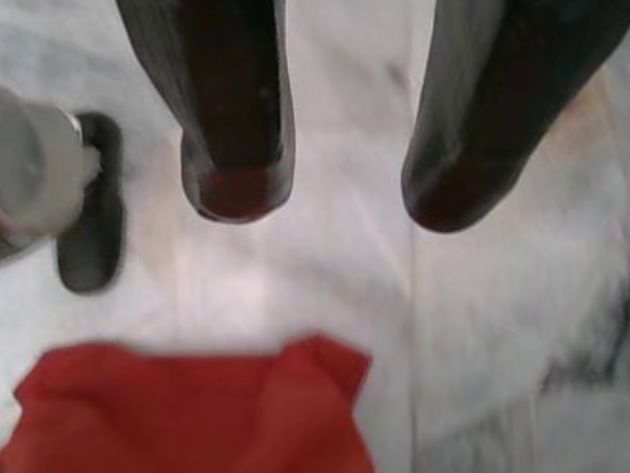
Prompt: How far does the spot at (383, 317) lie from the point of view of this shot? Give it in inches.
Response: Around 25.0 inches.

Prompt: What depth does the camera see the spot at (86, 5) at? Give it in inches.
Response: Around 23.4 inches.

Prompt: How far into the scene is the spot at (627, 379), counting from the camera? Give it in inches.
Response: Around 26.5 inches.

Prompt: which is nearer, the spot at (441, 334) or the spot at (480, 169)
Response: The spot at (480, 169).

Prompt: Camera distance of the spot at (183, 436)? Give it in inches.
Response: Around 16.8 inches.

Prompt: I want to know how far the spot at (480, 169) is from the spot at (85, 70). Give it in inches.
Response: Around 23.8 inches.

